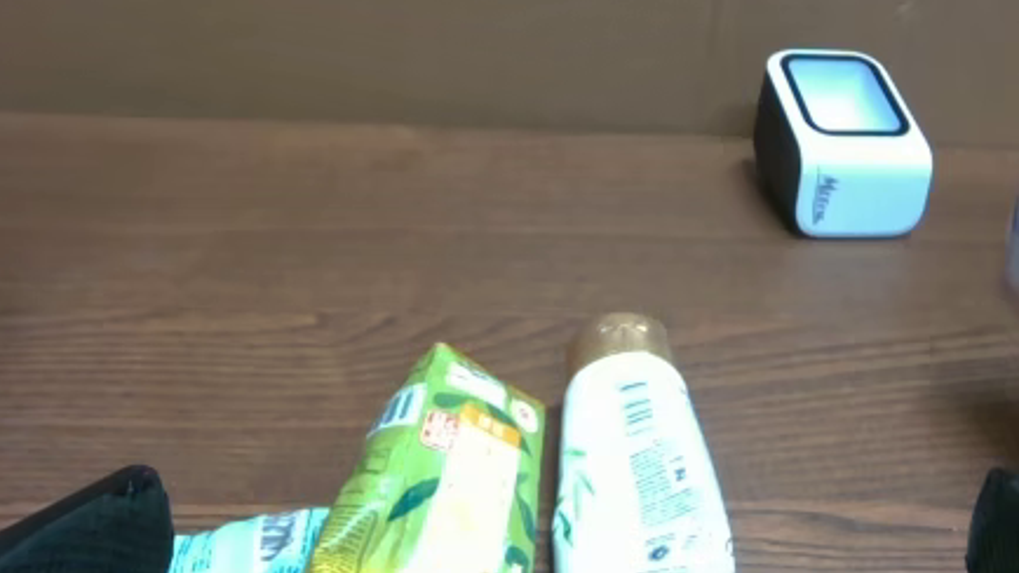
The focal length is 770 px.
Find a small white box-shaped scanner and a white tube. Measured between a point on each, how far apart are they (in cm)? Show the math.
Small white box-shaped scanner: pixel (839, 142), depth ≈ 47.9 cm
White tube: pixel (644, 569), depth ≈ 23.6 cm
Gap across the image ≈ 22.3 cm
Depth gap = 47.9 - 23.6 = 24.3 cm
Straight-line distance = sqrt(gap across the image^2 + depth gap^2) = sqrt(22.3^2 + 24.3^2) = 33.0 cm
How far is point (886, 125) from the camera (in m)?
0.495
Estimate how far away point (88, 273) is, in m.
0.417
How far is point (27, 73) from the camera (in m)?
0.602
